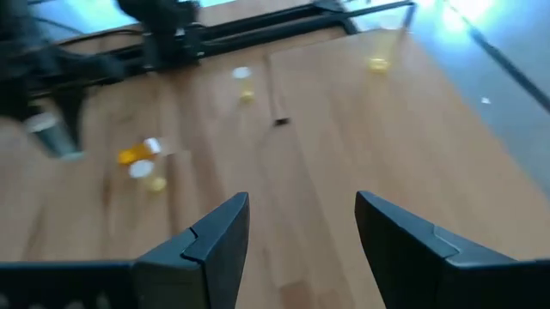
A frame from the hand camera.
With respect to the fingers, the orange bottle at pixel <137, 154> is located on the left.
Counting only the direction the gripper points, the orange bottle at pixel <137, 154> is ahead of the jaw tips by 336 millimetres.
